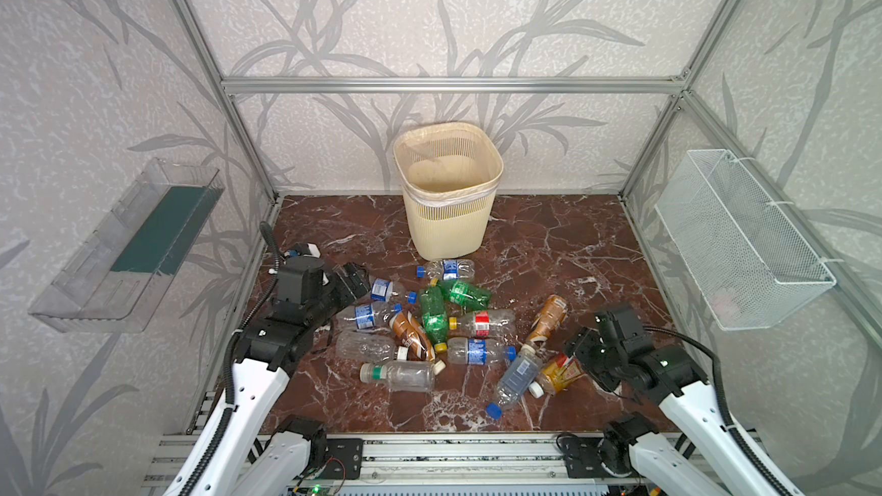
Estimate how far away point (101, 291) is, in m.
0.639
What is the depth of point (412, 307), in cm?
97.4
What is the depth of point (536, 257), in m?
1.077
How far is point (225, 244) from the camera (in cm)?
102.4
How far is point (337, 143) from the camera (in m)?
1.135
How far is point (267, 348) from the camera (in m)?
0.499
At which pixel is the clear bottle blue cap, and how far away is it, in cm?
(526, 364), 82.6 cm
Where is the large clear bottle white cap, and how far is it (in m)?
(356, 348), 0.846 m
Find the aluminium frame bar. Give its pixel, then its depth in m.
(237, 86), 0.964 m
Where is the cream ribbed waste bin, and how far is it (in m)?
(450, 174), 1.104 m
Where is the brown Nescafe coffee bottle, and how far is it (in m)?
(408, 328), 0.879 m
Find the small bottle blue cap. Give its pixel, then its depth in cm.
(443, 269), 100.8 cm
